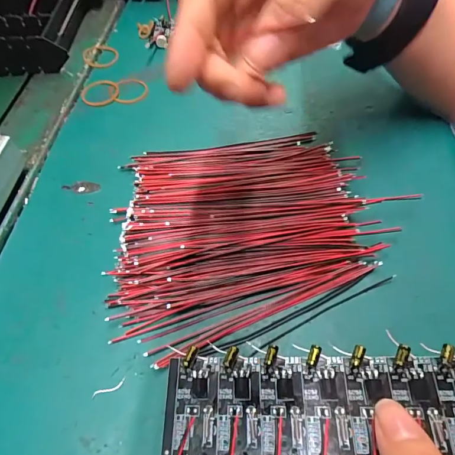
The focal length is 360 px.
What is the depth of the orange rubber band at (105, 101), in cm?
30.8
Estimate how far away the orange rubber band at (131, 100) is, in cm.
30.8
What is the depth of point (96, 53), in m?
0.334
